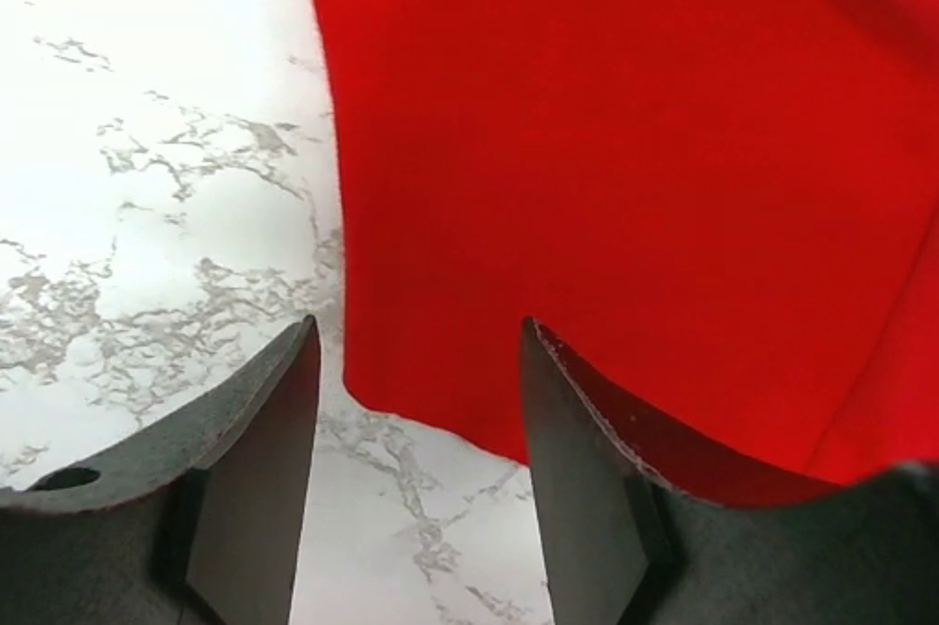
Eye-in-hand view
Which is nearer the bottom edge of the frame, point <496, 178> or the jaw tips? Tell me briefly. The jaw tips are nearer the bottom of the frame than point <496, 178>.
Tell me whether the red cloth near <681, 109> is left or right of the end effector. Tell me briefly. Relative to the end effector, the red cloth near <681, 109> falls on the right.
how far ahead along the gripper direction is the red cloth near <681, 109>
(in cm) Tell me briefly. The axial distance from the jaws to the red cloth near <681, 109> is 5.4 centimeters.
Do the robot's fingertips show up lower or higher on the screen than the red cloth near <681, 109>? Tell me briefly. In the image, the robot's fingertips appear lower than the red cloth near <681, 109>.
